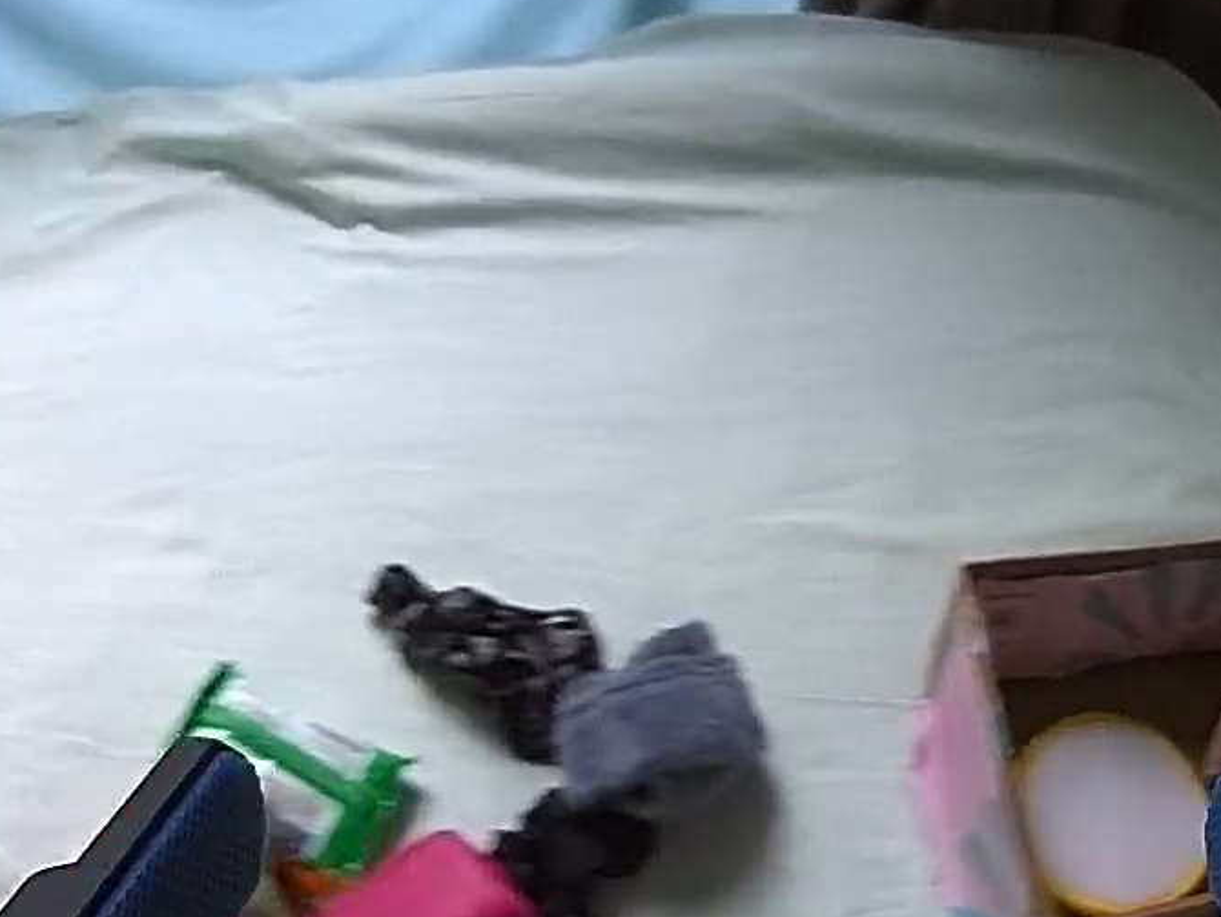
> Moving the grey sock @ (662, 728) toward the green packet @ (338, 793): is that a move to the left or to the right in this view? Format: JSON
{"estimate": "left"}
> With an aperture of 22cm, is the gripper too narrow for the grey sock @ (662, 728)? Format: JSON
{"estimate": false}
